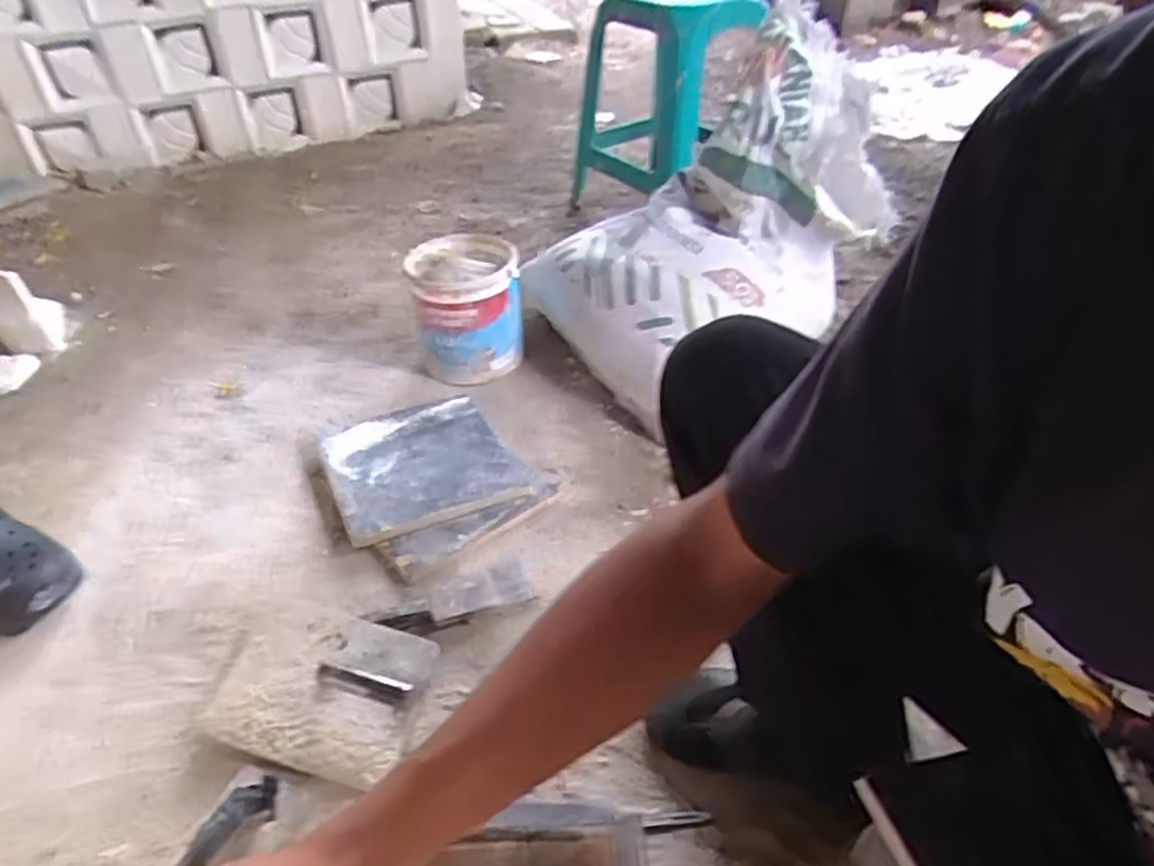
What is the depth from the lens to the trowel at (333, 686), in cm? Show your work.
Edge pixels: (221, 671), (413, 735)
Real size parallel to the image plane ≈ 21.7 cm
Size in pixels = √((413 - 221)² + (735 - 671)²) = 202 px
Focal length ≈ 740 px
Distance = focal length · real size / size in pixels = 740 · 21.7 / 202 = 79.5 cm
